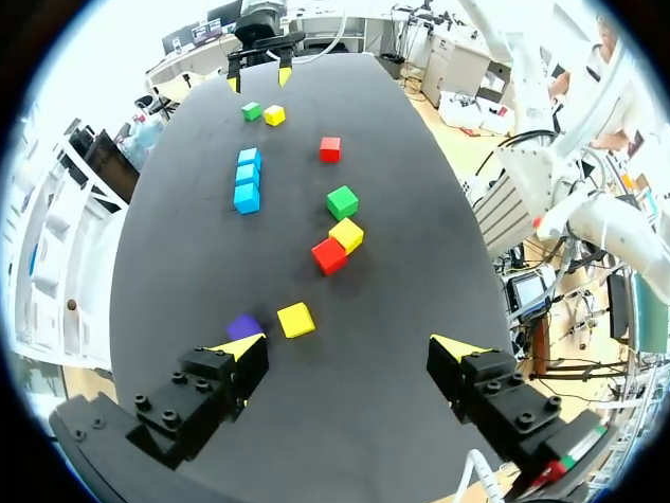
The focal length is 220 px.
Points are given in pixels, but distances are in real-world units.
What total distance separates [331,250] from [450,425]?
0.276 meters

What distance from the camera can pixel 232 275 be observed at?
27.7 centimetres

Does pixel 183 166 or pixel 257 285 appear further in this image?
pixel 183 166

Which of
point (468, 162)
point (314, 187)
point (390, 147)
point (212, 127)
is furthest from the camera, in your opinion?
point (468, 162)

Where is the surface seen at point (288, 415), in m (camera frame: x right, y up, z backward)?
(-0.059, -0.194, -0.209)

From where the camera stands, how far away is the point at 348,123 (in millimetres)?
389

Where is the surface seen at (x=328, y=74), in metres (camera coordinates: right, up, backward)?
(-0.026, 0.505, -0.489)

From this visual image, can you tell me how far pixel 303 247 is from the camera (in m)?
0.290

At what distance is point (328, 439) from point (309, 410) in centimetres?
4.7

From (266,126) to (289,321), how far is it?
15.12 inches

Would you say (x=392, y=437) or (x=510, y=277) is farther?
(x=510, y=277)

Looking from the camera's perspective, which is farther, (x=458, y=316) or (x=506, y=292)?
(x=506, y=292)

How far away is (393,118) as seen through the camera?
39.7cm

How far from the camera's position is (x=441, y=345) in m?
0.086

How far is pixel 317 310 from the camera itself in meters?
0.259

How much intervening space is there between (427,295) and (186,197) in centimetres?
42.3

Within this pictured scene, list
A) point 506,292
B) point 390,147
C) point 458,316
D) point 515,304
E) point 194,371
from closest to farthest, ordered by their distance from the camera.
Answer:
point 194,371, point 458,316, point 390,147, point 515,304, point 506,292

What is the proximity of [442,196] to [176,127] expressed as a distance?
68.7 centimetres

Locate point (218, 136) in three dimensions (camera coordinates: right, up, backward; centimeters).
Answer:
(-25.9, 25.4, -39.5)

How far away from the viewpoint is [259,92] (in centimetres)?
46.2

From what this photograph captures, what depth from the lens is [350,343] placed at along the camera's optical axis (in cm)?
24.3

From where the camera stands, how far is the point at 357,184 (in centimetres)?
32.7

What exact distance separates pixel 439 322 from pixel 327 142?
0.309 meters
